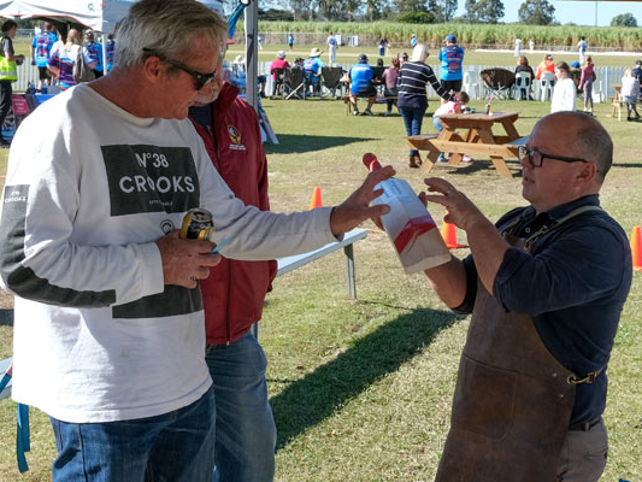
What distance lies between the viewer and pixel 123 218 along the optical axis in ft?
6.88

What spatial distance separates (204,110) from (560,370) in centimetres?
148

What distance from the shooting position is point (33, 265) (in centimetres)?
190

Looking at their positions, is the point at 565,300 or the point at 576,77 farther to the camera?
the point at 576,77

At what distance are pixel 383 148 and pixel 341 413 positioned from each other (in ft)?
42.4

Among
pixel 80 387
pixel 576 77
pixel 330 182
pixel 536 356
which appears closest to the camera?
pixel 80 387

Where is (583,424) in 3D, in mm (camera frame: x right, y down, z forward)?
(771, 540, 2583)

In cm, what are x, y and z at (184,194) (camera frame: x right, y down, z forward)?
(-35, -12, 228)

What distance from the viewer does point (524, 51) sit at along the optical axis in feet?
255

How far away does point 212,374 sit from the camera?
3.01 m

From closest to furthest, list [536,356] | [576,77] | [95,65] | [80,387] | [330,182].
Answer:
[80,387]
[536,356]
[330,182]
[95,65]
[576,77]

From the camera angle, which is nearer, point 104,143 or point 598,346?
point 104,143

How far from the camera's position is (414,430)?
4717 mm

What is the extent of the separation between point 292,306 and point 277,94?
2613 cm

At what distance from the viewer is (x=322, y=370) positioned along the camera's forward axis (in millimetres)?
5520

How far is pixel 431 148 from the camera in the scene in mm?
14123

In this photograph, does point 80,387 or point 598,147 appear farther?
point 598,147

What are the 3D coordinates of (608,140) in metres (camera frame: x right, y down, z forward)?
(0.89, -0.31, 2.72)

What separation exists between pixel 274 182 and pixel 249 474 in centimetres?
1001

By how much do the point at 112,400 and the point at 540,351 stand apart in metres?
1.21

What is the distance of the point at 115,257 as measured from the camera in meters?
2.01

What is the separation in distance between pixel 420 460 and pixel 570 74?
1335cm

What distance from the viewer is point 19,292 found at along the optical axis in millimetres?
1930
